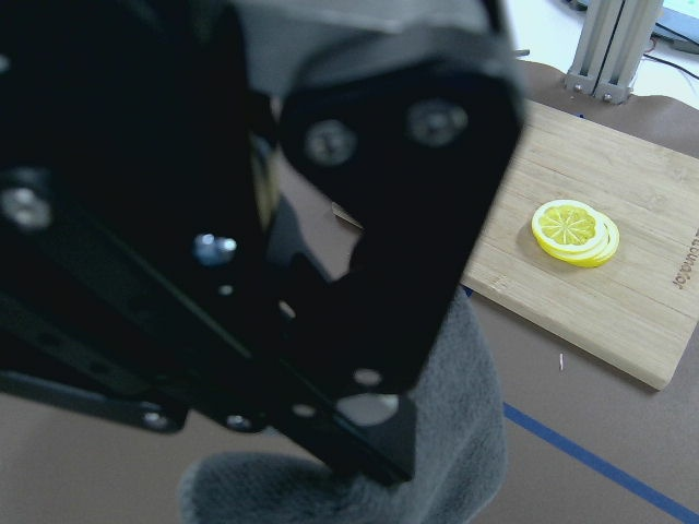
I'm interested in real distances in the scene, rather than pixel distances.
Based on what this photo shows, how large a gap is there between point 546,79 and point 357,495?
0.601 meters

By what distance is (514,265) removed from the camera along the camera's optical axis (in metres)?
0.452

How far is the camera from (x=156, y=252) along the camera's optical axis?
0.237ft

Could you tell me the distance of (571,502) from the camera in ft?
1.163

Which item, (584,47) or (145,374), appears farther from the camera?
(584,47)

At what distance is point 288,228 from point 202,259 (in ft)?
0.088

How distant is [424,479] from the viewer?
5.59 inches

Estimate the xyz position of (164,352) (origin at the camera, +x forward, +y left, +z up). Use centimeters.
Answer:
(8.6, 3.2, -1.6)

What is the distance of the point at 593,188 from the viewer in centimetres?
49.0

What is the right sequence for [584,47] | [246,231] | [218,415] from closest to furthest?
[246,231] < [218,415] < [584,47]

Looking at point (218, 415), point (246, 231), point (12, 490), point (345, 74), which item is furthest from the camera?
point (12, 490)

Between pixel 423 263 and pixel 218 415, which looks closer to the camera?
pixel 423 263

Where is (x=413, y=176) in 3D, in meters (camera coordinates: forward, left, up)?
(0.061, -0.008, 0.010)

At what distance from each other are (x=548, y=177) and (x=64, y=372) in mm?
490

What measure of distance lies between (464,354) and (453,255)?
4.11 inches

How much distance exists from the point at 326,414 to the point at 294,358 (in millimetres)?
17

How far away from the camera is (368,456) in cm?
11.5

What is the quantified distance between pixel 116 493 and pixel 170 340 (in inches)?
15.29

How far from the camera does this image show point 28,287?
7.4 centimetres

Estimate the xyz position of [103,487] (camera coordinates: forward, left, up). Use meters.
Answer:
(0.400, 0.197, -0.181)

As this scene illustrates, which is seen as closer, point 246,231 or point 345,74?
point 345,74

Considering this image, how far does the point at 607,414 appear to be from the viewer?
0.385 metres

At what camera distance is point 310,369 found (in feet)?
0.315
